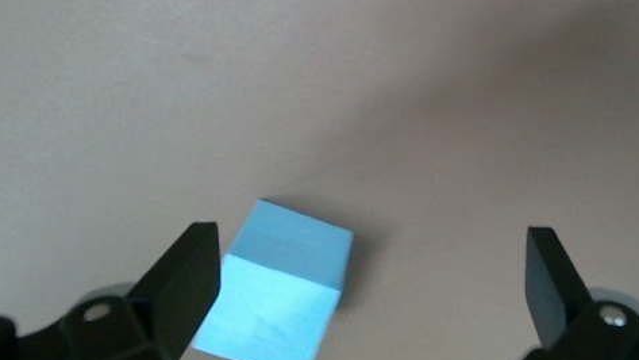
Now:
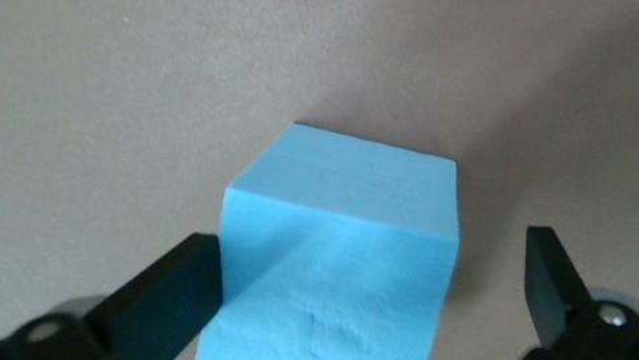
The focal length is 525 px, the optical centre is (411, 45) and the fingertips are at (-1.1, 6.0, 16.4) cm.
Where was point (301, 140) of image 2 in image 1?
[265, 213]
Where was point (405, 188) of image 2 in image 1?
[319, 253]
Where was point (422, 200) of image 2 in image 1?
[325, 261]
